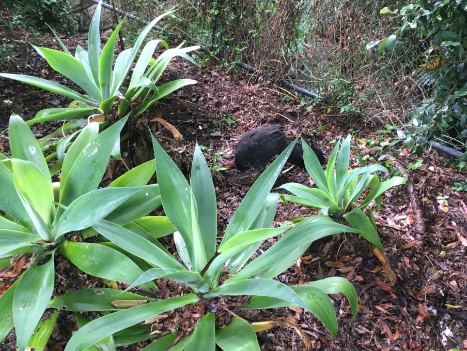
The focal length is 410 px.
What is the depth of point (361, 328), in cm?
166.6
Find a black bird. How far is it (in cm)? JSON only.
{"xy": [267, 149], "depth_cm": 236.6}
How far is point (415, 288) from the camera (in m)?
1.822
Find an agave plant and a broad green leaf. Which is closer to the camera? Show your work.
Agave plant: at (103, 81), depth ≈ 223.5 cm
Broad green leaf: at (117, 326), depth ≈ 126.2 cm
Comparison: 126.2 < 223.5
Answer: broad green leaf
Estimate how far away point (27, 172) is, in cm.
141.2
